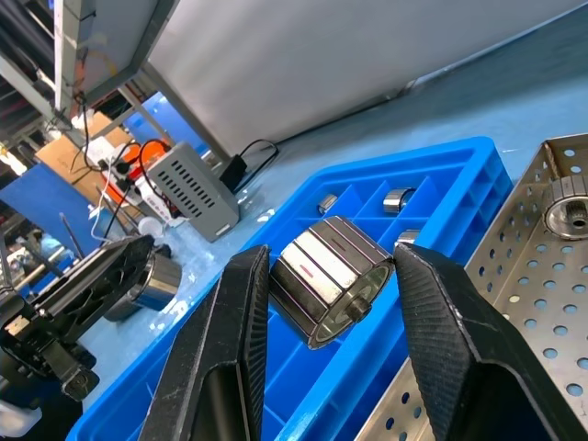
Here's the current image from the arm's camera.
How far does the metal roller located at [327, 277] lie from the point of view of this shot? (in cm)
about 10.1cm
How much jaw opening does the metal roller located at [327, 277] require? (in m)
about 0.034m
